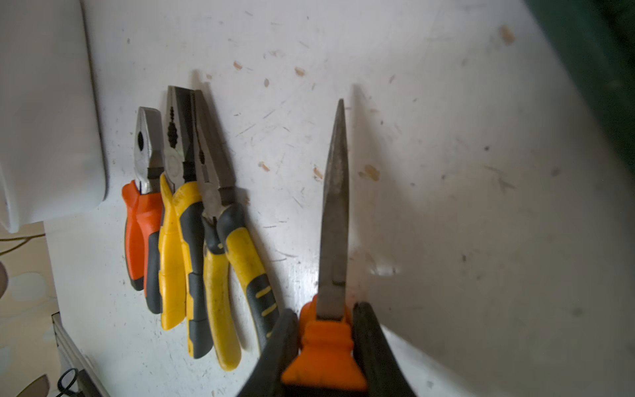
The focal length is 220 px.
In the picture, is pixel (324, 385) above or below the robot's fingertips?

Below

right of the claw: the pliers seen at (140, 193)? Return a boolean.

False

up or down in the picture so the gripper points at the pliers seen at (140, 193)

up

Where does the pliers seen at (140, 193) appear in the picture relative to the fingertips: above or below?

Above

